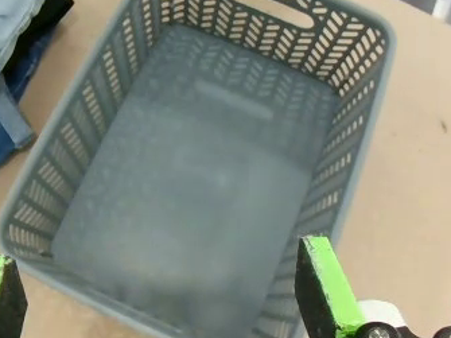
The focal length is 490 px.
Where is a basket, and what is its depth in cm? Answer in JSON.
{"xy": [203, 143], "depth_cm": 47.1}
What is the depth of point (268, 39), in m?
0.477
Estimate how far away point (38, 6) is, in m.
0.429
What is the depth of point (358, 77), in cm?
43.9
